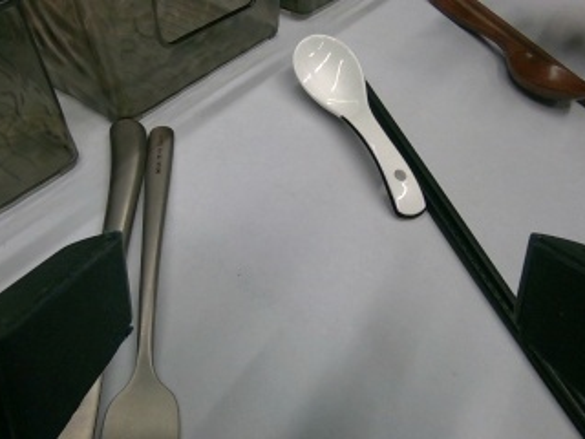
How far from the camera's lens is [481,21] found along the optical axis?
32.1 centimetres

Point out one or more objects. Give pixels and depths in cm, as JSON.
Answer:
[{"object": "white ceramic spoon", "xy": [351, 97], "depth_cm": 23.2}, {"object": "metal fork", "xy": [139, 403], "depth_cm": 12.7}]

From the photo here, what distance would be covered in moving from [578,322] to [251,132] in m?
0.18

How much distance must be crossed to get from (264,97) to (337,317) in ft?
0.48

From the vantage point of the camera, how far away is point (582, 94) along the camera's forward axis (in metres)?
0.25

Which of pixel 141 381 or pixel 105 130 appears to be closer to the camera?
pixel 141 381

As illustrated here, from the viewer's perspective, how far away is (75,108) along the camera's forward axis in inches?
8.53

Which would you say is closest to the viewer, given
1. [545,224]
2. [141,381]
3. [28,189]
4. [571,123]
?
[141,381]

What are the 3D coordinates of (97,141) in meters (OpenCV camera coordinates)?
(-0.101, -0.040, 0.203)

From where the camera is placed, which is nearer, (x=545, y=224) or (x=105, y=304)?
(x=105, y=304)

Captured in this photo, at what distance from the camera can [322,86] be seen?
0.767 feet

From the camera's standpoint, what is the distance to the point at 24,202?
0.572ft

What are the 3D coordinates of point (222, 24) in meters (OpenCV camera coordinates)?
(-0.042, -0.117, 0.236)

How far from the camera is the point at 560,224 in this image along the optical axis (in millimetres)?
200

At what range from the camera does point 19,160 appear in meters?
0.17

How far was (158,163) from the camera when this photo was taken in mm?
193

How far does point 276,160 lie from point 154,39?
3.40 inches

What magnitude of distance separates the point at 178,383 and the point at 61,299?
0.269 ft
